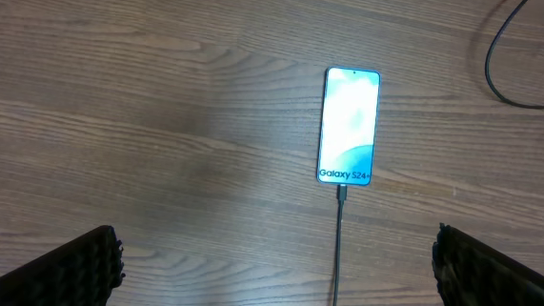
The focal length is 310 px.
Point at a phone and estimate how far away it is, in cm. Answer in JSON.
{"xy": [351, 100], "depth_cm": 42.1}
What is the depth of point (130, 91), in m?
0.404
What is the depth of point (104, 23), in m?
0.399
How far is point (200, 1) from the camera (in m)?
0.409
